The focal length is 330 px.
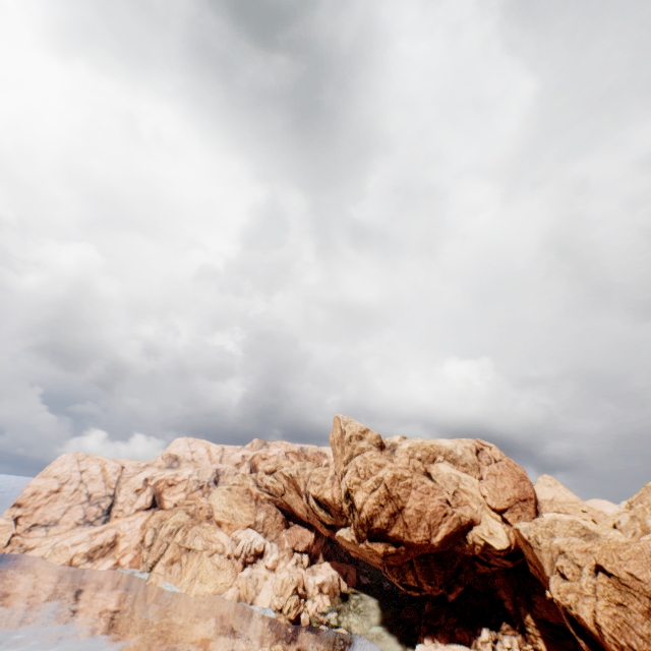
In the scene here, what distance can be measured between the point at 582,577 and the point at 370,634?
50.4 m

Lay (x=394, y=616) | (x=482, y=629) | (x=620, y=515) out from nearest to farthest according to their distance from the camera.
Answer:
1. (x=620, y=515)
2. (x=482, y=629)
3. (x=394, y=616)

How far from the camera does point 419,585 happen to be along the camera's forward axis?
64062 millimetres

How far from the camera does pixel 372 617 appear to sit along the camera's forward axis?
75625 millimetres

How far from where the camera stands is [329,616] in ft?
245

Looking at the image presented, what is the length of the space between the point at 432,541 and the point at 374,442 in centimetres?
2202

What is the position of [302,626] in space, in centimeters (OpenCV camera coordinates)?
(-500, 6568, 7112)

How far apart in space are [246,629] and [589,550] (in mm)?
64127

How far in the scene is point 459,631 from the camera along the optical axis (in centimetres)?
6512

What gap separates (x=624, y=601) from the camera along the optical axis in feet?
122

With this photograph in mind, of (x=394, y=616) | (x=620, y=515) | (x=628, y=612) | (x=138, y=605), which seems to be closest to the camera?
(x=628, y=612)

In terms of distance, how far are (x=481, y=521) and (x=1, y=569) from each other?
112m

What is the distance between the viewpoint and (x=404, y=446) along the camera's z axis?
3061 inches

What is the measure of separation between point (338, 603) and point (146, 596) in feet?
147

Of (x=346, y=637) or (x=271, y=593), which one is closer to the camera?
(x=346, y=637)

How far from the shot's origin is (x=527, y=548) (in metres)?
58.2

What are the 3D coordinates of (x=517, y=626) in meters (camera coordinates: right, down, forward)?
(38.62, 60.54, 65.56)

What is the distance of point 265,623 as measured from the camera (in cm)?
7012

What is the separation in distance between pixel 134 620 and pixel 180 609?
34.4 ft

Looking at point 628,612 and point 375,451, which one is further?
point 375,451

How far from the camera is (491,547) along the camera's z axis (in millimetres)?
62125

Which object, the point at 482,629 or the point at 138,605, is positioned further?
the point at 138,605

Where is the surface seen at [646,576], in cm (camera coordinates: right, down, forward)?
(3657, 2857, 3709)
